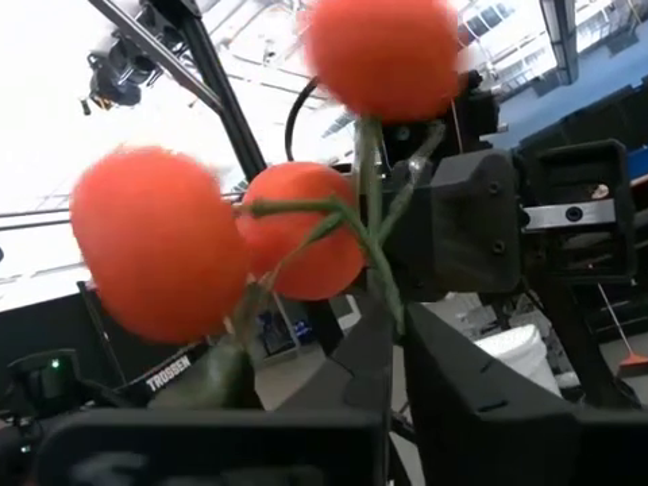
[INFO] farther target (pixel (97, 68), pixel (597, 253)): pixel (97, 68)
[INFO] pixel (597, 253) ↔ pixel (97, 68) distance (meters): 3.1
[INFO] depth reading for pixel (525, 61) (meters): 4.0
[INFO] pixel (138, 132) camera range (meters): 3.3
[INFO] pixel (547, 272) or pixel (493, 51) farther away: pixel (493, 51)
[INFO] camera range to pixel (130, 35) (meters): 0.7
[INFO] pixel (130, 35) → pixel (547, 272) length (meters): 0.7
